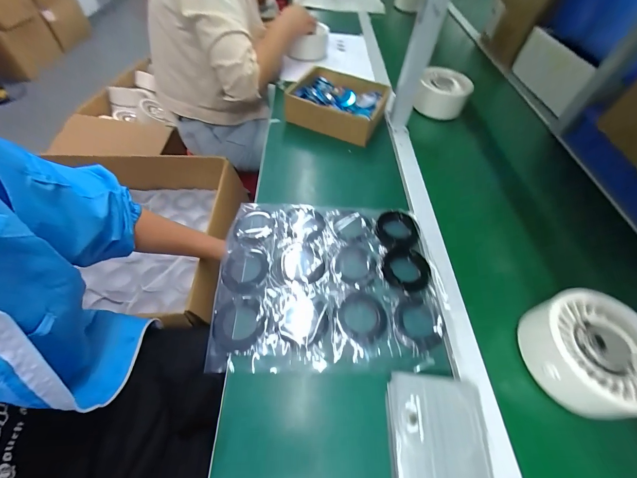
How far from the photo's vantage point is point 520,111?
1.04 meters

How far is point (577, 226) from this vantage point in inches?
30.06

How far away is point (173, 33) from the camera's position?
687mm

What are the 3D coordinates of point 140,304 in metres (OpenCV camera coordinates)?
(-0.418, 0.154, 0.659)

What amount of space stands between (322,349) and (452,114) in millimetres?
710

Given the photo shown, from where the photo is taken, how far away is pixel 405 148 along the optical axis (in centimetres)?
70.0

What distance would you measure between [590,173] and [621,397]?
617mm

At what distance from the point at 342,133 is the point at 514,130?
2.552ft

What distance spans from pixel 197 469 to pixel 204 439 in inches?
1.37

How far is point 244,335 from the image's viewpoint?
0.38m

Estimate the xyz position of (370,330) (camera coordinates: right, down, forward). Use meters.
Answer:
(0.072, 0.127, 0.391)

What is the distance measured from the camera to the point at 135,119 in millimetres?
1245

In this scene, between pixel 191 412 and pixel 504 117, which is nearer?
pixel 191 412

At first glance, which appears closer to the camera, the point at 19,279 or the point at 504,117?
the point at 19,279

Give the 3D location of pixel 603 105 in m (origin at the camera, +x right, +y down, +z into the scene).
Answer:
(0.635, -0.296, 0.624)

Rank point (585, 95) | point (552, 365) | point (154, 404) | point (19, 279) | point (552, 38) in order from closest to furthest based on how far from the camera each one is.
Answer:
point (19, 279), point (552, 365), point (154, 404), point (585, 95), point (552, 38)

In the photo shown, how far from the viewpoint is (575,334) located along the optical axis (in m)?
0.35

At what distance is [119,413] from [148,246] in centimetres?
26.0

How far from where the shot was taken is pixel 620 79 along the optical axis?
0.59m

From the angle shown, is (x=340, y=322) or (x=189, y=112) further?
(x=189, y=112)

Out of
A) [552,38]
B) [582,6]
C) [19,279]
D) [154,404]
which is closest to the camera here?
[19,279]

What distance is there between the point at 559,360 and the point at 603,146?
614 millimetres

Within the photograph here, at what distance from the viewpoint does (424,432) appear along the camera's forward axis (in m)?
0.31
